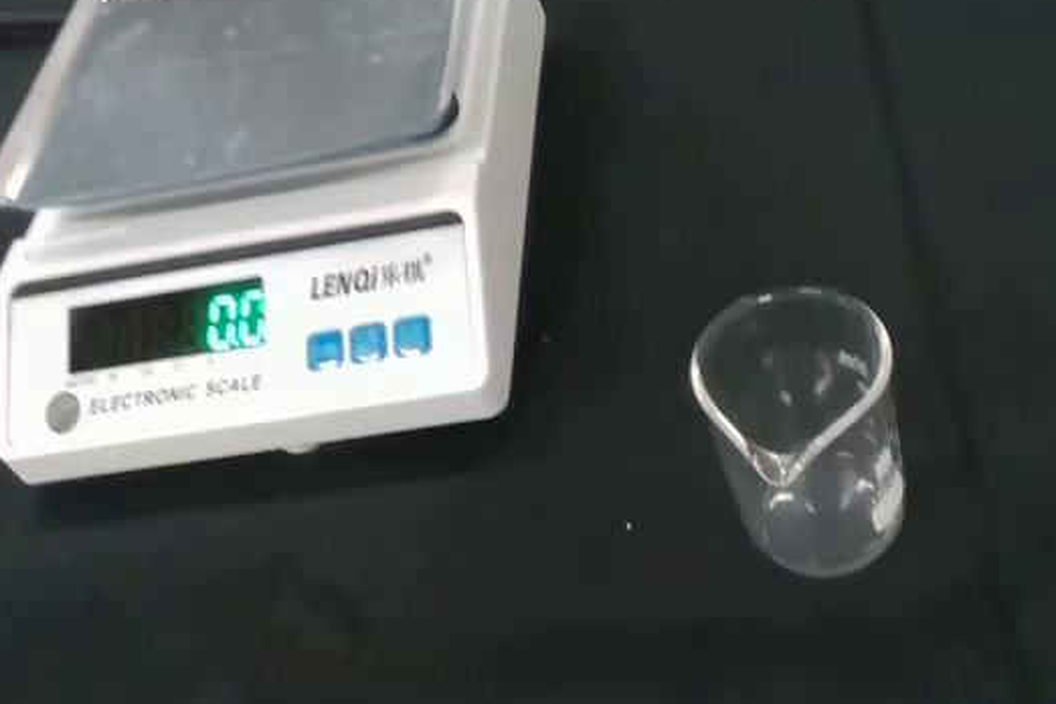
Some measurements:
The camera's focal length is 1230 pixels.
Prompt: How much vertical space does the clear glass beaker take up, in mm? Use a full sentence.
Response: The clear glass beaker rises 77 mm from the work surface.

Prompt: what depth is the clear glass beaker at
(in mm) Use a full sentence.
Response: The image puts the clear glass beaker at a depth of 364 mm.

